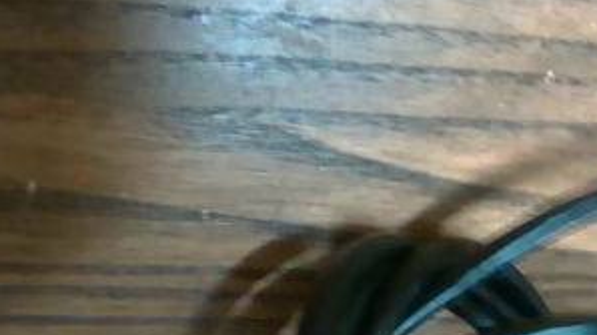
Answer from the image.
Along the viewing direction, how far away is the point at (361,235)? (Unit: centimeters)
10.8
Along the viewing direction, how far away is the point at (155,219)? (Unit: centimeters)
9.7
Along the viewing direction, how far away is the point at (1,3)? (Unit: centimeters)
8.6
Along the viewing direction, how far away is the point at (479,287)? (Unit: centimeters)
11.1
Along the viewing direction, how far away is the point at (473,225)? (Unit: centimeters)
11.3
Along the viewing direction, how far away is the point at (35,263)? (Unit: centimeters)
9.4
